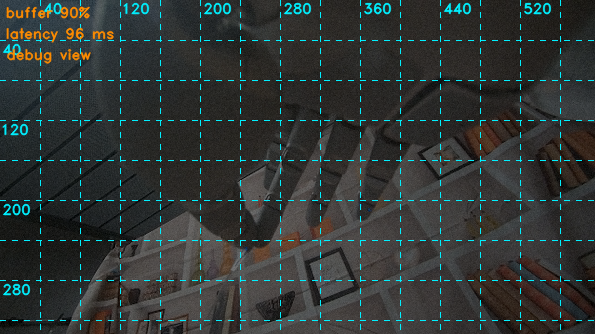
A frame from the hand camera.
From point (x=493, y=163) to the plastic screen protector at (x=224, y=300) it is 78 centimeters.
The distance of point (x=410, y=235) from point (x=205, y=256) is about 62 centimeters.
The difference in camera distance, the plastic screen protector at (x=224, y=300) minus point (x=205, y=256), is -10 centimeters.
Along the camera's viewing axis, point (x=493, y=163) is 51 centimeters out.
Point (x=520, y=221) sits 43 centimeters from the camera.
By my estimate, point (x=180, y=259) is 73 centimeters from the camera.
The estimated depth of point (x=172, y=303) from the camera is 65 centimeters.
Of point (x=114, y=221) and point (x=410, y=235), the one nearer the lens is point (x=410, y=235).
